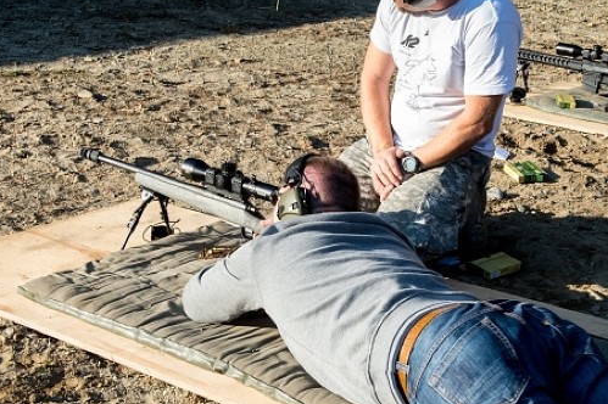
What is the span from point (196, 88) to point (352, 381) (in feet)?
17.4

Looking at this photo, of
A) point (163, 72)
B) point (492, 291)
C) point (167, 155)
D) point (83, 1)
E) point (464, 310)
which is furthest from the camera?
point (83, 1)

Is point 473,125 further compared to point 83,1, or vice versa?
point 83,1

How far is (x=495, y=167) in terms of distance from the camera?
6.42 meters

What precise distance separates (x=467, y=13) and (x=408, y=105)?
0.55m

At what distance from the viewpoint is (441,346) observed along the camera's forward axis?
2637 mm

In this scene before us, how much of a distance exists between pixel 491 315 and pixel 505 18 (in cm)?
202

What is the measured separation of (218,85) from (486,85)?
4.02 m

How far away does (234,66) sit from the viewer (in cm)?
871

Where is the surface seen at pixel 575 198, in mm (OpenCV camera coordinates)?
(1630, -19, 5808)

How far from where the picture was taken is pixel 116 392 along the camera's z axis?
3725mm

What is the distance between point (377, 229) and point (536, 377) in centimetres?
87

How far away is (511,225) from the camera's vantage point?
5432mm

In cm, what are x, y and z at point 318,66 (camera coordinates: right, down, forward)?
(13, -122, 885)

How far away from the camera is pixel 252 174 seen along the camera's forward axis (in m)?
6.06

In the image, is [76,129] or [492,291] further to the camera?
[76,129]

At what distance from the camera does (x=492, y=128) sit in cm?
458

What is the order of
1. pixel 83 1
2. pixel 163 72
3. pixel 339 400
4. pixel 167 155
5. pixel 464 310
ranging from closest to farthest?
pixel 464 310, pixel 339 400, pixel 167 155, pixel 163 72, pixel 83 1

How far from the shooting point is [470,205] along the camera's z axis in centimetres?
471

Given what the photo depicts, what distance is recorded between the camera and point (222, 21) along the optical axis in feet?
34.6

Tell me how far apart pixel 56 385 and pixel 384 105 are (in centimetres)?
212

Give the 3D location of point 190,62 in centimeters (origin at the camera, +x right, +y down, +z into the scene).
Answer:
(-100, -124, 879)

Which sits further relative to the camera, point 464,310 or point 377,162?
point 377,162
